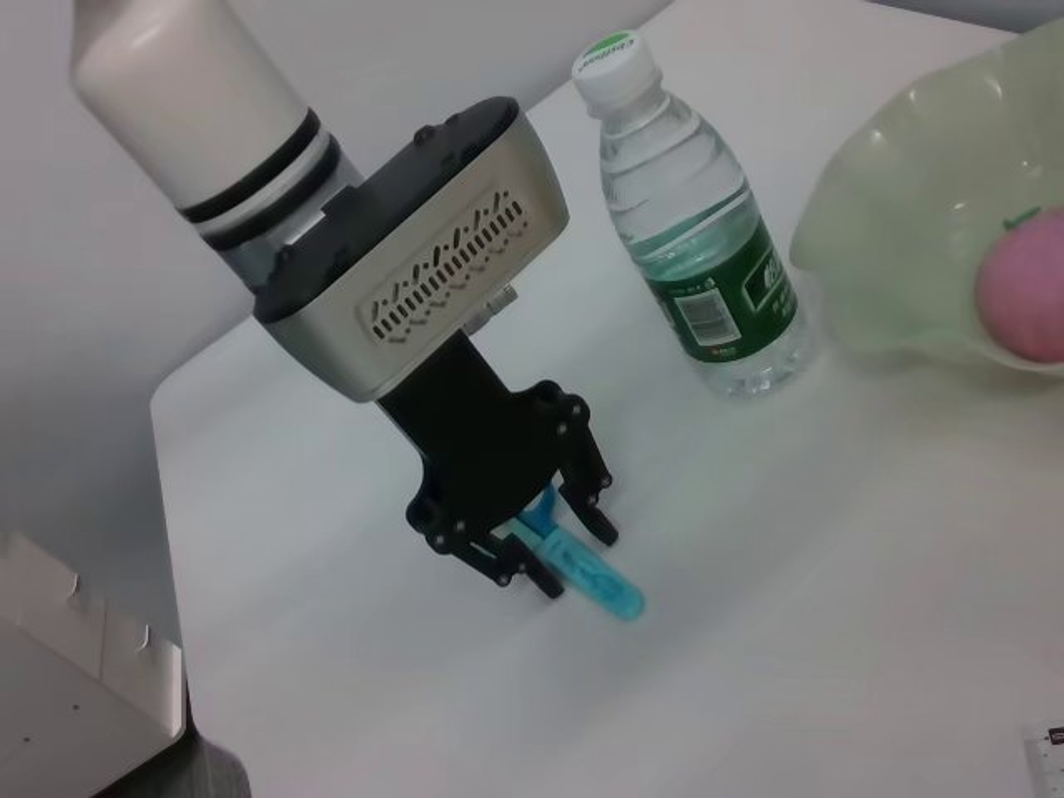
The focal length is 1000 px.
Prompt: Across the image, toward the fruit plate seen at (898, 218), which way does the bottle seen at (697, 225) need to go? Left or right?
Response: Right

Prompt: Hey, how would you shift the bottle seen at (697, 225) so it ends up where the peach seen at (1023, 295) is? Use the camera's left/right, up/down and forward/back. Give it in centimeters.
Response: Right 11.8 cm; down 3.4 cm; back 3.7 cm

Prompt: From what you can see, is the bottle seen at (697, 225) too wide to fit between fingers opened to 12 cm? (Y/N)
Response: N

